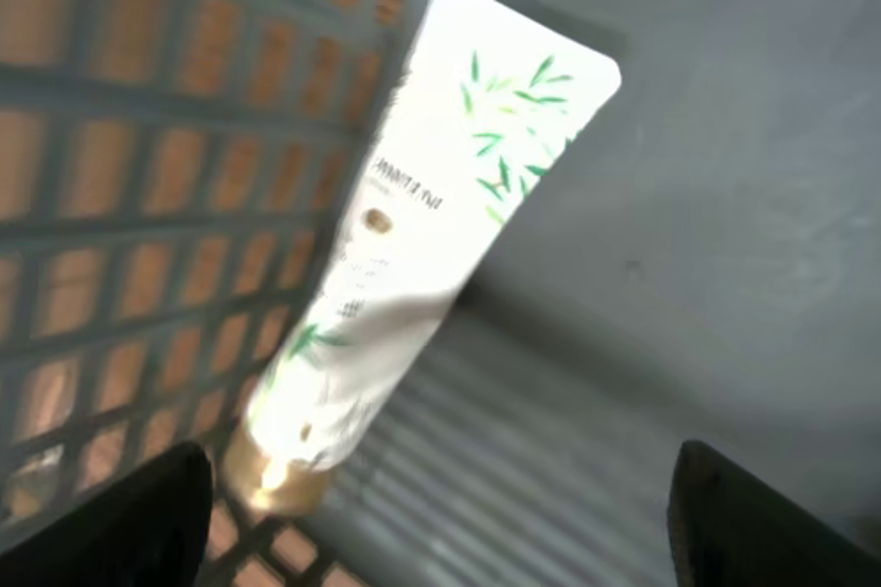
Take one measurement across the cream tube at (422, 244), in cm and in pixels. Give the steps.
Real span: about 20.9 cm
Opposite edges: (291, 511), (533, 22)
Span in pixels = sqrt((533 - 291)^2 + (511 - 22)^2) = 546 px
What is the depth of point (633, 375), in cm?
21.3
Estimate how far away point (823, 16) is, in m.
0.173
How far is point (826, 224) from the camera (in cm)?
18.1
